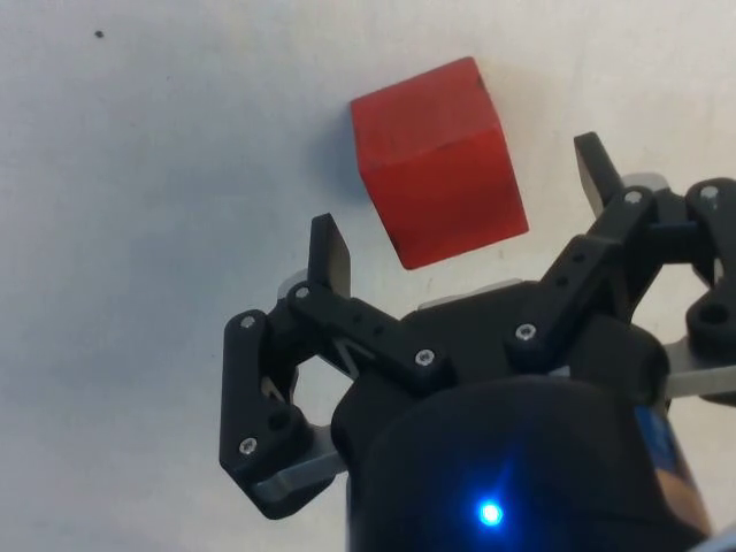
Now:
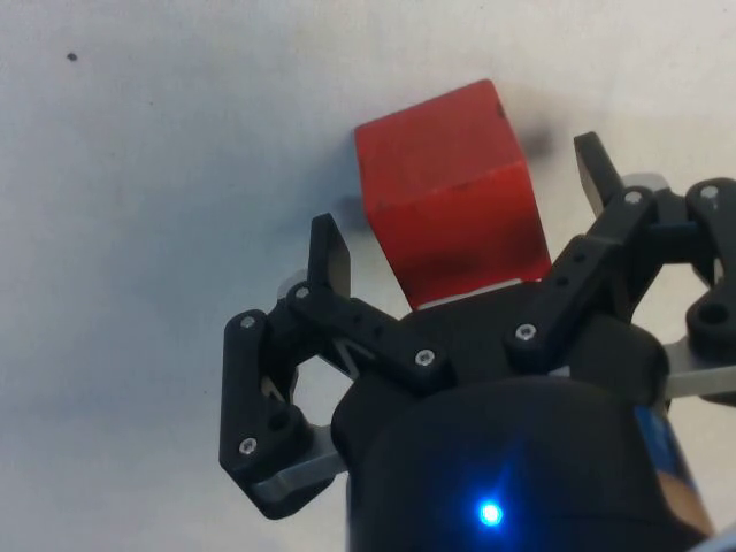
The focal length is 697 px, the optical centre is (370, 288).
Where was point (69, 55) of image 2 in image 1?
[97, 33]
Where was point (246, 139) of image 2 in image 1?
[253, 111]
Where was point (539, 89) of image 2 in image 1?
[516, 66]
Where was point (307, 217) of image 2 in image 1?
[307, 185]
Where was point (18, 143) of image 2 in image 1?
[48, 113]
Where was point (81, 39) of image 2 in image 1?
[107, 18]
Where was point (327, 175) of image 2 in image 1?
[325, 145]
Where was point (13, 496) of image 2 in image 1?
[29, 456]
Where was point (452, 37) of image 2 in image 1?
[438, 18]
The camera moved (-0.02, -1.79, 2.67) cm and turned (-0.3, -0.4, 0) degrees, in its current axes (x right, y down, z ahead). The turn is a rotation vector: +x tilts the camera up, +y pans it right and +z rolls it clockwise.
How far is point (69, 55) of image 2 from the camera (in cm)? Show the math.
In image 1: (97, 33)
Lens distortion: small
Corrected for the turn = (97, 33) rotated by (0.3, 0.4, 0) degrees = (102, 30)
Parallax in x = 102 - 69 = 33 px
Pixels from centre = 102 - 370 = -268 px
Depth = (focal length × move right - pixels from centre × move ahead) / parallax = (697 × (-0.02) - (-268) × 2.67) / 33 = (-13.94 - (-715.56)) / 33 = 701.62 / 33 = 21.3 cm
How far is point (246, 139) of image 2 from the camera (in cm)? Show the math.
In image 1: (253, 111)
Lens distortion: small
Corrected for the turn = (253, 111) rotated by (0.3, 0.4, 0) degrees = (258, 107)
Parallax in y = 107 - 139 = -32 px
Pixels from centre = 107 - 288 = -181 px
Depth = (focal length × move down - pixels from centre × move ahead) / parallax = (697 × (-1.79) - (-181) × 2.67) / (-32) = (-1247.63 - (-483.27)) / (-32) = -764.36 / (-32) = 23.9 cm
